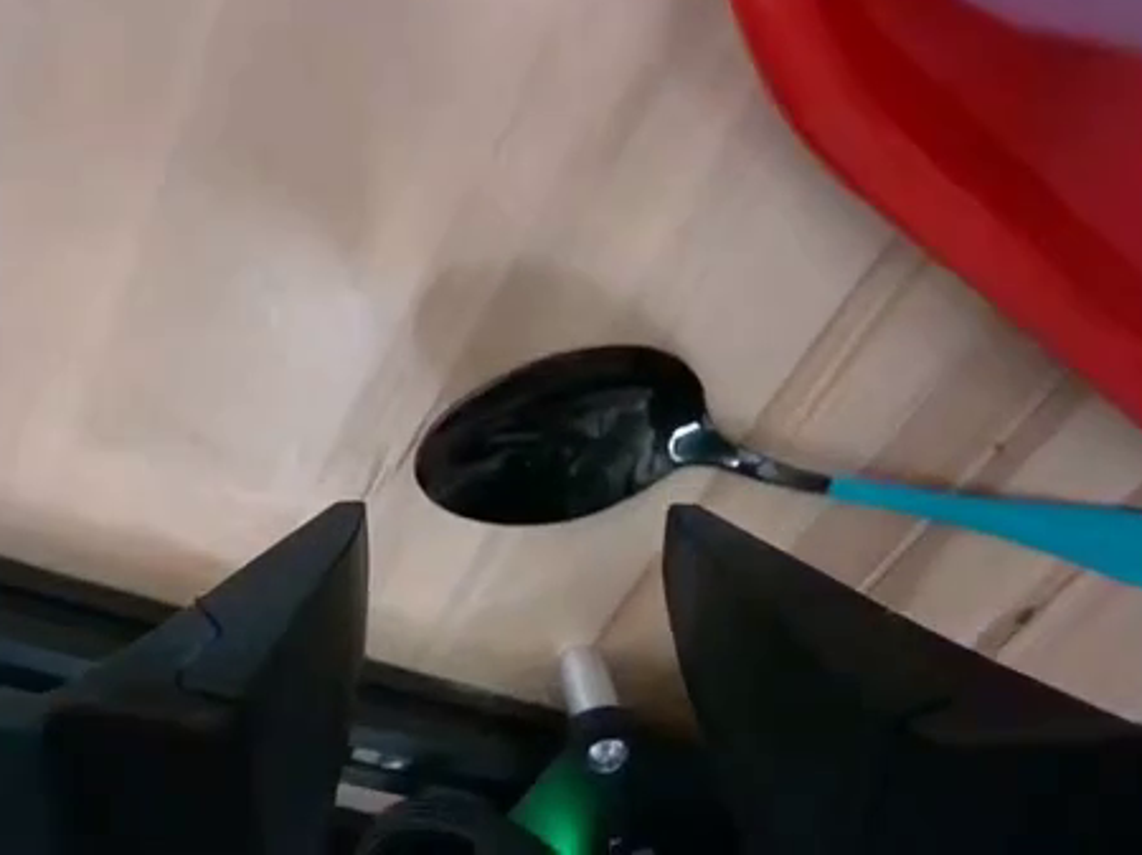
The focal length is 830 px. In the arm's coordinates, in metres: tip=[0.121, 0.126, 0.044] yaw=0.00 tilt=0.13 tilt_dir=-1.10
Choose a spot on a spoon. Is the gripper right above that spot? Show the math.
Spoon: at (569, 435)
Where the gripper would land: (500, 417)
Offset right in the image ≈ 0.013 m
Offset up in the image ≈ -0.004 m
Image right, in the arm's axes = (cos(yaw), sin(yaw)) = (cos(0.00), sin(0.00)) = (1.000, 0.000)
Image up, in the arm's axes = (-sin(yaw), cos(yaw)) = (0.000, 1.000)
Move = offset right * image right + offset up * image up = 0.013 * (1.000, 0.000) + (-0.004) * (0.000, 1.000) = (0.013, -0.004) m
New position = tip + move = (0.121, 0.126) + (0.013, -0.004) = (0.134, 0.122) m
Distance to move = sqrt(0.013^2 + (-0.004)^2) = 0.014 m
Lined up (within 0.02 m)? 0.014 < 0.02, so yes
